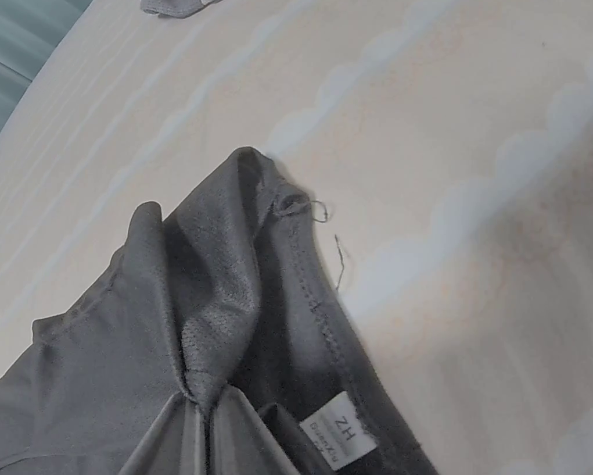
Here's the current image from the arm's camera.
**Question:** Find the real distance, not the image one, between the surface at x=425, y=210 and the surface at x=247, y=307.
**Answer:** 2.6 inches

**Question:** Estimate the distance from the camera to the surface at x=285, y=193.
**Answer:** 4.5 inches

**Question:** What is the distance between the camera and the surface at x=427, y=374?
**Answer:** 3.4 inches

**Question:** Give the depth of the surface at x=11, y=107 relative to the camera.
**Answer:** 38.5 inches

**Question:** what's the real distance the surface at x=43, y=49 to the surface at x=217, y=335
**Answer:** 62.6 inches

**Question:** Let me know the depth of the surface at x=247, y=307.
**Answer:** 4.0 inches

